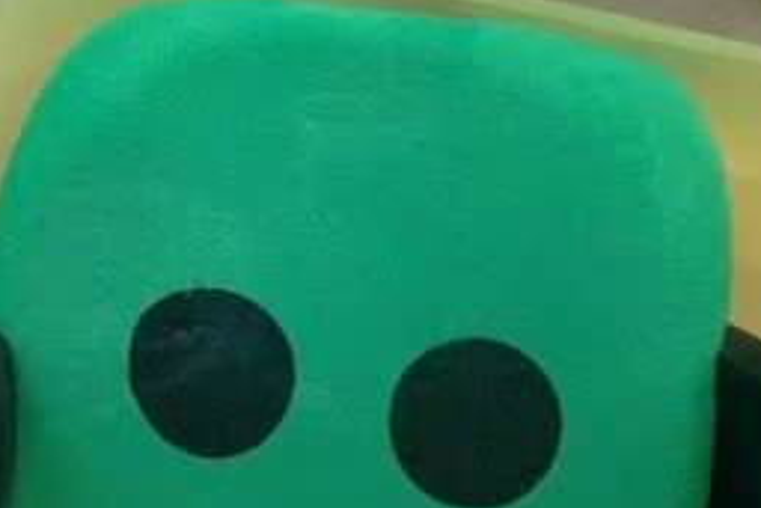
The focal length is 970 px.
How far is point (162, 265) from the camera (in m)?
0.099
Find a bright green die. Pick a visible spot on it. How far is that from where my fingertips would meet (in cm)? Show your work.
Where the fingertips would meet: at (373, 383), depth ~ 10.9 cm
Bright green die: at (358, 245), depth ~ 9.7 cm
Forward = object depth - fingertip depth = 9.7 - 10.9 = -1.2 cm
Right of the fingertips ~ -0.3 cm
Down from the fingertips ~ -1.6 cm
Straight-line distance = sqrt(forward**2 + right**2 + down**2) = sqrt((-1.2)**2 + (-0.3)**2 + (-1.6)**2) = 2.0 cm
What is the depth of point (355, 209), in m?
0.097
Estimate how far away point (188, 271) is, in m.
0.099
